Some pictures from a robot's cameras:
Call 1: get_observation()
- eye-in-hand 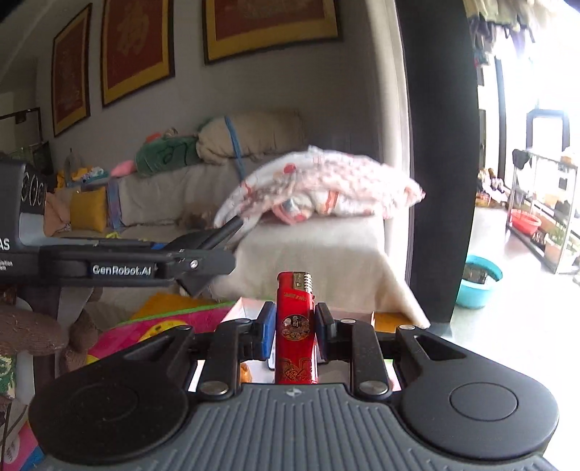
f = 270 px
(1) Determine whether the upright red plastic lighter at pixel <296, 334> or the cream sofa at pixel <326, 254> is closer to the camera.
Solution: the upright red plastic lighter
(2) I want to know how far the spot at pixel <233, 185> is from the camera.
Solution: 1108 millimeters
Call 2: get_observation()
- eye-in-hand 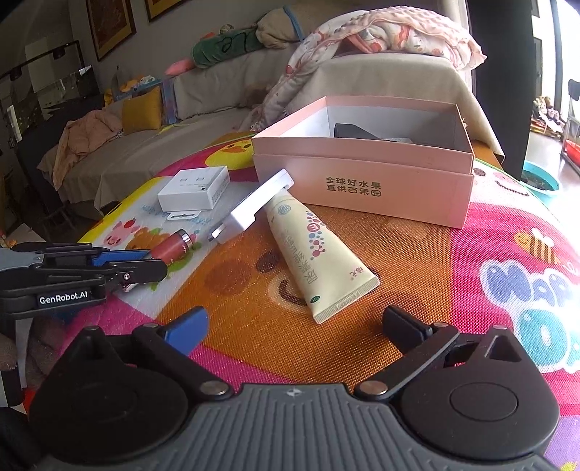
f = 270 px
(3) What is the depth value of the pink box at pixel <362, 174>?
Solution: 212 millimeters
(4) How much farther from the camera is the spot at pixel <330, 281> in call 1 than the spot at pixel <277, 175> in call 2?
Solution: 202 millimeters
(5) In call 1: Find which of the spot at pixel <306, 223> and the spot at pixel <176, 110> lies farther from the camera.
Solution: the spot at pixel <176, 110>
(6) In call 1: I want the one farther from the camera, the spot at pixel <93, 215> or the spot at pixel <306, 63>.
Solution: the spot at pixel <93, 215>
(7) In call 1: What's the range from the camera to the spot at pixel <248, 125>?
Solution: 1022 millimeters
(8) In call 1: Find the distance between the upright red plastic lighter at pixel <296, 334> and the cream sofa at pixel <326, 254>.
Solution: 316 millimeters
